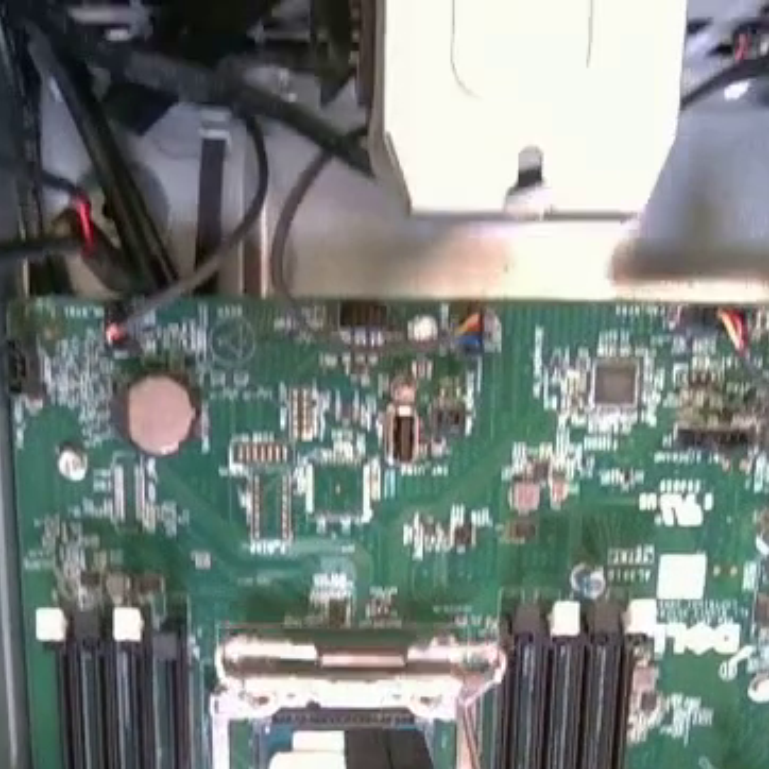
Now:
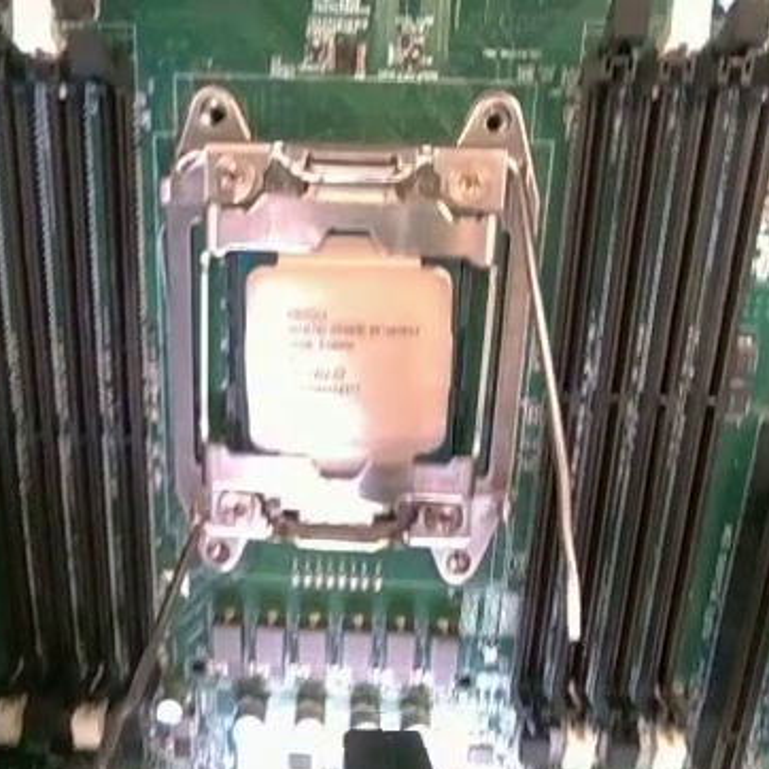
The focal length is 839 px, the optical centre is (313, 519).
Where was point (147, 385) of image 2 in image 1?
out of view
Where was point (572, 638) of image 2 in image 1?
out of view
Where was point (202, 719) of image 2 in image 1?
out of view
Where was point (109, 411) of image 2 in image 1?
out of view
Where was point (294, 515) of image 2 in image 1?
out of view
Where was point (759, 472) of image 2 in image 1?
out of view
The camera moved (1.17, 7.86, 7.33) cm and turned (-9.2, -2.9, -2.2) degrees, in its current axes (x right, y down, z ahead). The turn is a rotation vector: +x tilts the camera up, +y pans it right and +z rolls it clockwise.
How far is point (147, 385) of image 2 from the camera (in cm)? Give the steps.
Match in image 1: out of view, so can't triangulate
Depth by eye ≈ 18.5 cm
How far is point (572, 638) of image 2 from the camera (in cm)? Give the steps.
Match in image 1: out of view, so can't triangulate
Depth by eye ≈ 18.9 cm
